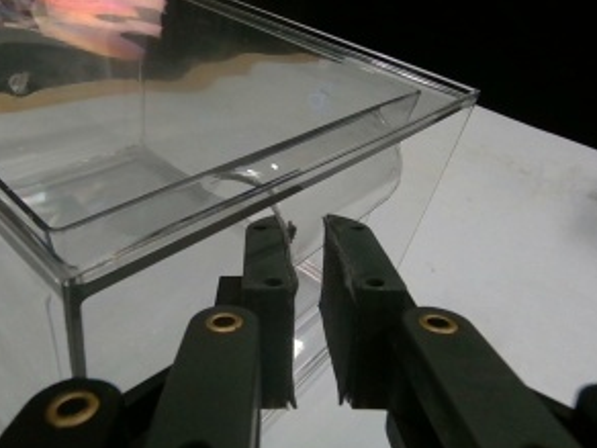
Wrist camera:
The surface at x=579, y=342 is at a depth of 243 millimeters.
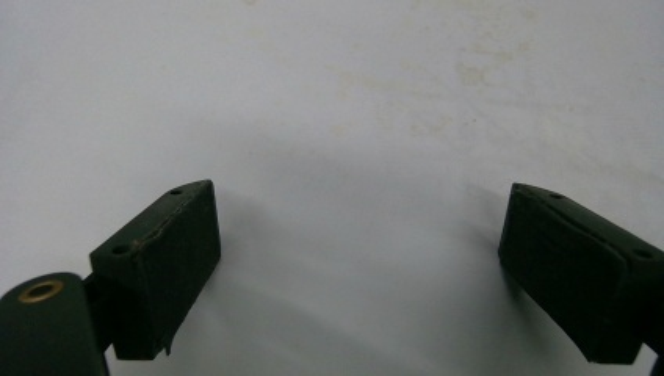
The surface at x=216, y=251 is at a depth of 98 millimeters.
